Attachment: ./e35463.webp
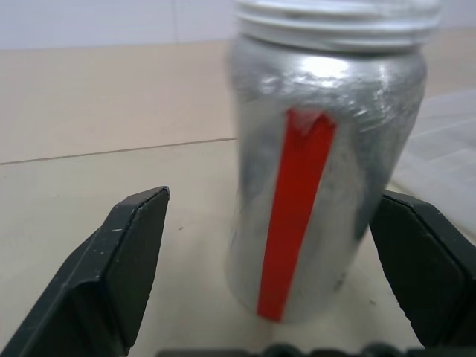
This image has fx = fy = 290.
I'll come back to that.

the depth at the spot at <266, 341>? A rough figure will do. ~4 inches
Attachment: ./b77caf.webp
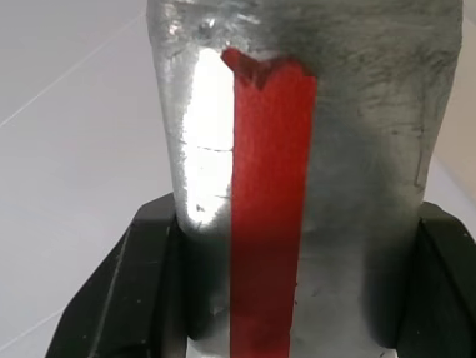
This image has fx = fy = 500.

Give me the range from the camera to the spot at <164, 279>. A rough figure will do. ~3 inches
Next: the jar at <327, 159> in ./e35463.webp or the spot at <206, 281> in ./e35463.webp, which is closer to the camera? The jar at <327, 159> in ./e35463.webp
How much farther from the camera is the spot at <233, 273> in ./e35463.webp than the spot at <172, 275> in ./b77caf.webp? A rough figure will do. 2 inches
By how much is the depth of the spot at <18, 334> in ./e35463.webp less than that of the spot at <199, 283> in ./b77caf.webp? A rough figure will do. 1 inch
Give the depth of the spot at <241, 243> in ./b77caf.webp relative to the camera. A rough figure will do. ~3 inches
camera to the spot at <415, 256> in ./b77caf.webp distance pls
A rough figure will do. ~3 inches
